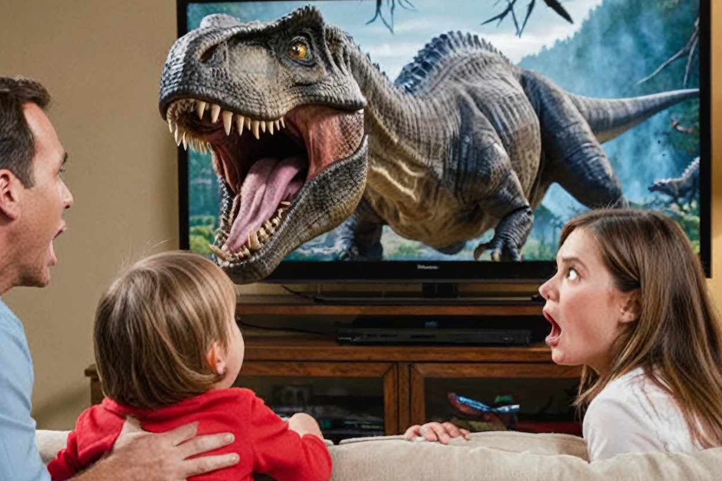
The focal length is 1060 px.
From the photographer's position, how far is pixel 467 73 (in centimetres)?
338

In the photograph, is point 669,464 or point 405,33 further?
point 405,33

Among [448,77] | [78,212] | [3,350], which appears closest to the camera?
[3,350]

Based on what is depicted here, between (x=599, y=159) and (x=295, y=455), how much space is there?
2.63 m

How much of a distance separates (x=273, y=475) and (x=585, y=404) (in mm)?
2293

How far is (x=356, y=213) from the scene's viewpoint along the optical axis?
11.7ft

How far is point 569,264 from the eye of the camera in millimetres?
1579

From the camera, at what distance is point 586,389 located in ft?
6.20

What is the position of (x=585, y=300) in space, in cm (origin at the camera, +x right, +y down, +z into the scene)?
(32, 9, 155)

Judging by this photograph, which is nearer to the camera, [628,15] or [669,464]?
[669,464]

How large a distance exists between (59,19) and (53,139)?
282 centimetres

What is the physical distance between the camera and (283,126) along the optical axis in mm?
2184

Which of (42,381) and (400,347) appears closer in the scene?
(400,347)

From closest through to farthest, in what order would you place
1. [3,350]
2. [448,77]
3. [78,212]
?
[3,350]
[448,77]
[78,212]

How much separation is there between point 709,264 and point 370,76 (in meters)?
1.69

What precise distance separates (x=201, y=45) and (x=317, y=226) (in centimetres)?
49

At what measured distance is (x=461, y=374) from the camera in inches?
135

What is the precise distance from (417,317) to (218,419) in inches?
95.8

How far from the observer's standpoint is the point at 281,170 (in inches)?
89.9

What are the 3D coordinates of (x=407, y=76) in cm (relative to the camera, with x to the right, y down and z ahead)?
(15, -54, 349)

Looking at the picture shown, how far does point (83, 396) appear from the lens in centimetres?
410

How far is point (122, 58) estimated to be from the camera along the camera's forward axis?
3.98m

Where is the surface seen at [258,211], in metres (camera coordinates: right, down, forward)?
(-0.22, -0.06, 2.25)
